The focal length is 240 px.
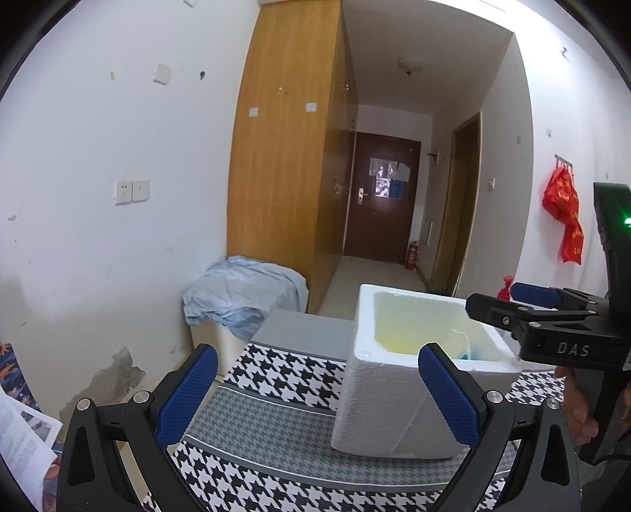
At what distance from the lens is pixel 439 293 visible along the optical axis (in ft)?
9.028

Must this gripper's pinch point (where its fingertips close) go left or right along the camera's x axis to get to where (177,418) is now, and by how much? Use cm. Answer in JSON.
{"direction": "left", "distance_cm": 5.0}

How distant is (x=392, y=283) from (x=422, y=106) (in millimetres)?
2682

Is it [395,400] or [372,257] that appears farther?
[372,257]

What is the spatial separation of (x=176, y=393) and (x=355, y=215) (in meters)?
3.885

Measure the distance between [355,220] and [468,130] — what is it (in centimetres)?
228.4

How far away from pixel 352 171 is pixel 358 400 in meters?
3.820

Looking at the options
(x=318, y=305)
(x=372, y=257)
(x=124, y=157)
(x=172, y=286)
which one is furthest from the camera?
(x=372, y=257)

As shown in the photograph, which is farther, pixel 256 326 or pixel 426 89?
pixel 426 89

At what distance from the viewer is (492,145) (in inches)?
53.98

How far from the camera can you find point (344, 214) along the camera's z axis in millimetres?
3340

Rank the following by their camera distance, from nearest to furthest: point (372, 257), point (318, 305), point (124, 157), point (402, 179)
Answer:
point (124, 157), point (318, 305), point (402, 179), point (372, 257)

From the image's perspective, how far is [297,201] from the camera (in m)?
1.362

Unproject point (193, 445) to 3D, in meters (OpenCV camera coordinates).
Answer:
(-0.152, 0.212, 0.216)

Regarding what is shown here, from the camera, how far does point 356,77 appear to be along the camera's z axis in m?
2.253

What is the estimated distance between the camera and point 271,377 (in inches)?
14.31

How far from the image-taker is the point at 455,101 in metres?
2.014

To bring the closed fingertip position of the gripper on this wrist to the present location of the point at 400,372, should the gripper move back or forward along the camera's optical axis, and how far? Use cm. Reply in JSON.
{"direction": "forward", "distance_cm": 5.0}

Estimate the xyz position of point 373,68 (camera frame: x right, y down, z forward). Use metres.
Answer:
(0.631, -2.313, 1.945)

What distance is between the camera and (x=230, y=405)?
294 millimetres

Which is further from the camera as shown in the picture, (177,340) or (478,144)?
(478,144)

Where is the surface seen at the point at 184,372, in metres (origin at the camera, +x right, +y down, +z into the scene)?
(-0.053, 0.039, 0.081)

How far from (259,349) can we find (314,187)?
3.586 feet

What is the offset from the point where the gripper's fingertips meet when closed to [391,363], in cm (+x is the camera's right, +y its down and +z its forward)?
(6.1, 3.8, 5.1)

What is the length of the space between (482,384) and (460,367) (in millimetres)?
36

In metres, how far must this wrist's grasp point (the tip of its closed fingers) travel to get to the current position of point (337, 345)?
0.355

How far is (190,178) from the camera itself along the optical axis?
1028mm
